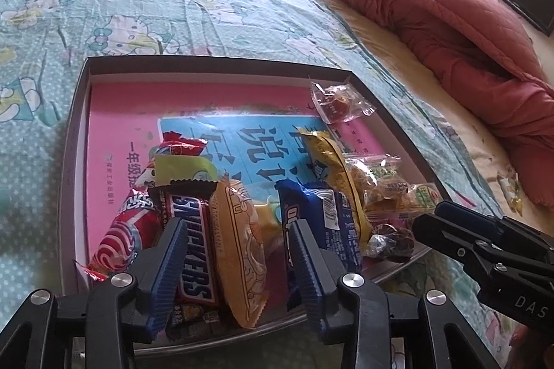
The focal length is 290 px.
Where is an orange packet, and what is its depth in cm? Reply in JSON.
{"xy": [242, 252], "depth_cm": 12.4}
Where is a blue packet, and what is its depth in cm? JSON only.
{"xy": [327, 215], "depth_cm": 14.9}
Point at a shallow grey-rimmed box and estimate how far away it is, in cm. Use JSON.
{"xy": [76, 159], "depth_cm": 16.3}
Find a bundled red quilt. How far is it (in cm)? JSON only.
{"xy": [454, 30], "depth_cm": 54.3}
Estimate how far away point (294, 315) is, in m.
0.123
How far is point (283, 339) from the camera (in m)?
0.137
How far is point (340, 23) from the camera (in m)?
0.550
